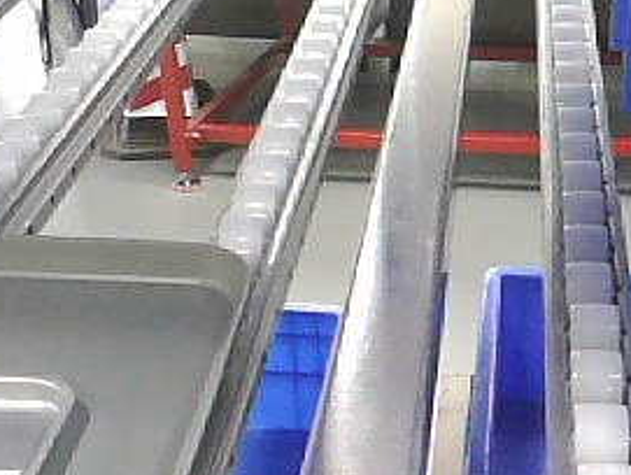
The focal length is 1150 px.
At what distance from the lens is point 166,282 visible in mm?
519

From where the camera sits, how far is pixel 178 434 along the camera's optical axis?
17.07 inches

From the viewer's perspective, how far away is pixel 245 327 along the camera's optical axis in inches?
19.99

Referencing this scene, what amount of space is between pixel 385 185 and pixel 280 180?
60mm

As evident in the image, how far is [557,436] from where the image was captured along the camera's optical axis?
43.8 centimetres

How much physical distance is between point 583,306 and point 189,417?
0.191 metres

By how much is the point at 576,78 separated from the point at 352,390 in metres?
0.415

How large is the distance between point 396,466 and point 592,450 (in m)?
0.078

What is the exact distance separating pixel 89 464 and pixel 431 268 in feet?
0.614

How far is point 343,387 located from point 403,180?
0.206 meters

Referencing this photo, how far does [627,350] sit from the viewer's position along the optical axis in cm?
48.5

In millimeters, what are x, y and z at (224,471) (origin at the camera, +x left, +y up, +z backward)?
(34, -88, -433)

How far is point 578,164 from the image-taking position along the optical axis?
25.77 inches

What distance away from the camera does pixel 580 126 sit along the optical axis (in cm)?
70.8

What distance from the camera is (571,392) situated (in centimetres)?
46.1

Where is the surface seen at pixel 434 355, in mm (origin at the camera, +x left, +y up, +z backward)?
(-49, -49, -470)

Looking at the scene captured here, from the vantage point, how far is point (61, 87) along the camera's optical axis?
789 mm

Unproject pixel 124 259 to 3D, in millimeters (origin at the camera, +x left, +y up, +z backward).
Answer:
(85, -10, -534)
